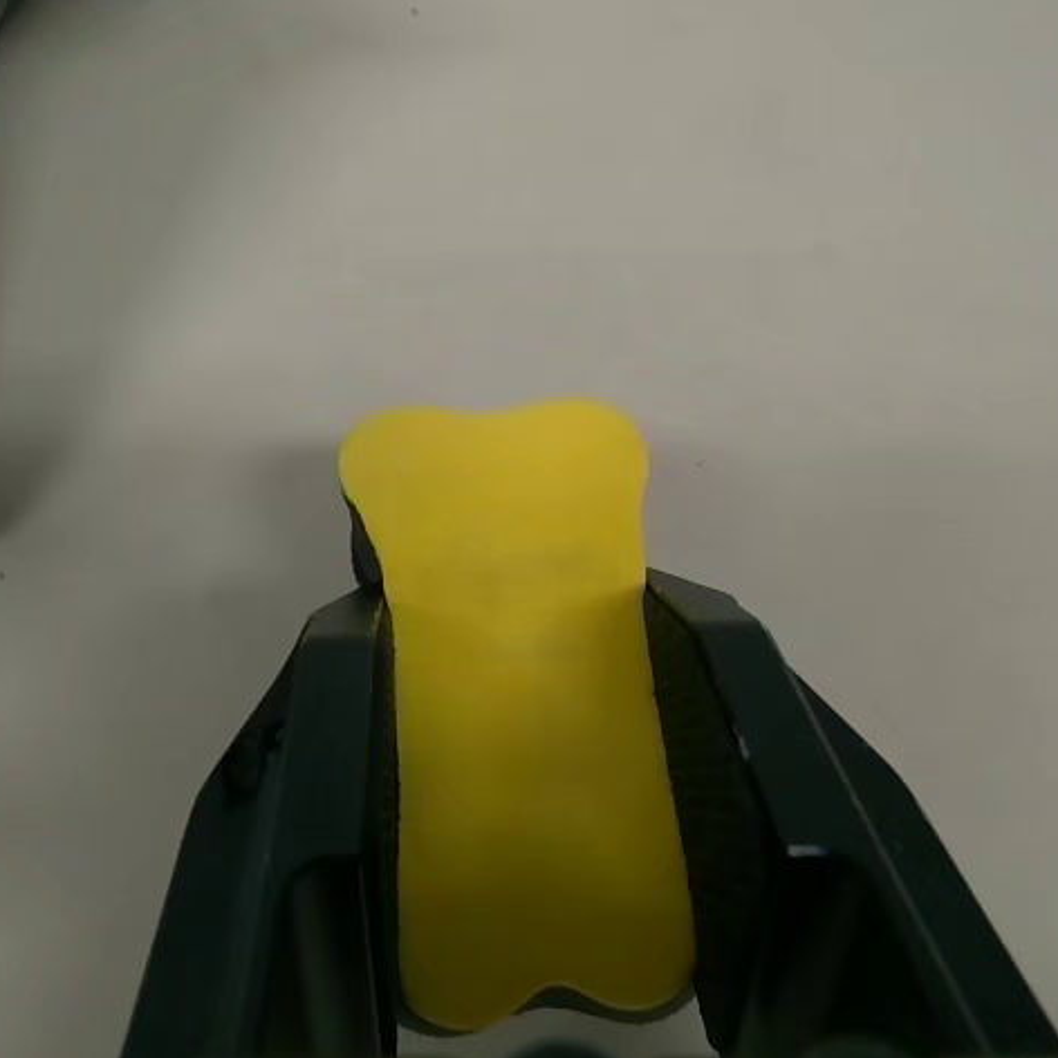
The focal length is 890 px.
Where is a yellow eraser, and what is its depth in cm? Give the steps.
Position in the image: (505, 669)
Edges: (488, 412), (549, 992)
Size in the image = √((549 − 488)² + (992 − 412)²) = 583 px
True size ≈ 6.0 cm
Depth = focal length × true size ÷ size in the image = 890 × 6.0 ÷ 583 = 9.2 cm
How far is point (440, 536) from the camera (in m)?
0.09
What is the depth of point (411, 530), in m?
0.10
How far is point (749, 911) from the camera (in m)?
0.06
